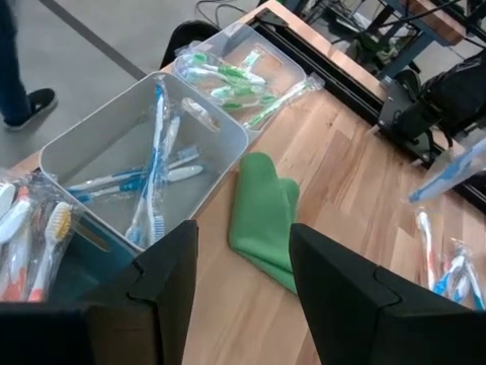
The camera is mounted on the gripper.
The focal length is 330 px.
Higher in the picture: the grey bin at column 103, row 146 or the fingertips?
the grey bin at column 103, row 146
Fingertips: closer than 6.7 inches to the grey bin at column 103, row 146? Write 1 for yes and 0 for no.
0
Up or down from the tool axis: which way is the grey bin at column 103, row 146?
down
